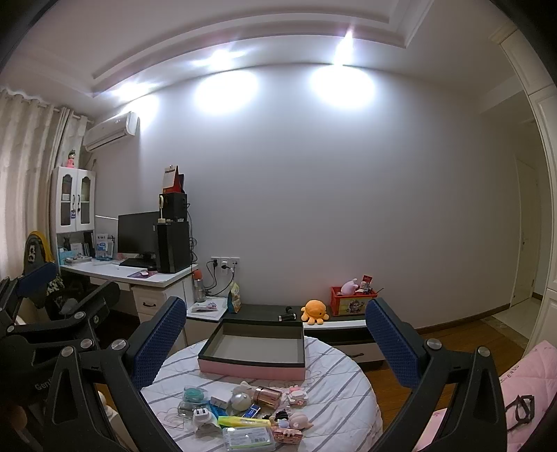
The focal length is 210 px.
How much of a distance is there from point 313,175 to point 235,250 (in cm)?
83.9

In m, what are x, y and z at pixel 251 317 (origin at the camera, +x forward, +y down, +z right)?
(1.436, 0.562, -0.160)

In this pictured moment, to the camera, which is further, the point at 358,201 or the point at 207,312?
the point at 358,201

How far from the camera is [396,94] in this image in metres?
1.406

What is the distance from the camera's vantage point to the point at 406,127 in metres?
1.434

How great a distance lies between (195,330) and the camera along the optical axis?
1.358 metres

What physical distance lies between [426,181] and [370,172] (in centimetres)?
56.2

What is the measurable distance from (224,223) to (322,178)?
82.9 centimetres

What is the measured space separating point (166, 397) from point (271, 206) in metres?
1.421

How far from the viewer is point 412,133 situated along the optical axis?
56.47 inches

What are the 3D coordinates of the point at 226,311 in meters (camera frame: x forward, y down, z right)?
(1.511, 0.543, -0.356)

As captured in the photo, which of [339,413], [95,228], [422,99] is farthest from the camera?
[95,228]

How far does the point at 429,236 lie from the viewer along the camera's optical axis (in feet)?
4.913

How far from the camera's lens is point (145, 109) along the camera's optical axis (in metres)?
1.669

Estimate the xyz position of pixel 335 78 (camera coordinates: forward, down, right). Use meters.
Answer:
(1.460, -1.416, 0.542)

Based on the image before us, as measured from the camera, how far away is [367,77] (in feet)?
4.661

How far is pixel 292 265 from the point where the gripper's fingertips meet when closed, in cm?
152.1

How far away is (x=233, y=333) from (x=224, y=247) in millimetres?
1060

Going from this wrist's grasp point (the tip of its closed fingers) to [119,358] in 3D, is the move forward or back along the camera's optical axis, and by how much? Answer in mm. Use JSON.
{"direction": "back", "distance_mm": 71}

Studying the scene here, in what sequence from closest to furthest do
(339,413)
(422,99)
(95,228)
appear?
(339,413), (422,99), (95,228)

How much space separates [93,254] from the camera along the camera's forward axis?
1.812 m

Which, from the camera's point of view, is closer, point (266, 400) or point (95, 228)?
point (266, 400)

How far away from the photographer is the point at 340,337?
4.146 feet

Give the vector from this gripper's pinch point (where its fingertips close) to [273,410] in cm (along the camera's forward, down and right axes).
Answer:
(21.5, 32.8, -0.2)

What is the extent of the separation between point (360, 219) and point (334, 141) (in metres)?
0.649

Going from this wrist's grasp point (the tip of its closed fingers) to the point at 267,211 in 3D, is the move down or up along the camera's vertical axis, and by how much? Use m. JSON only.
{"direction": "up", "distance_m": 0.238}
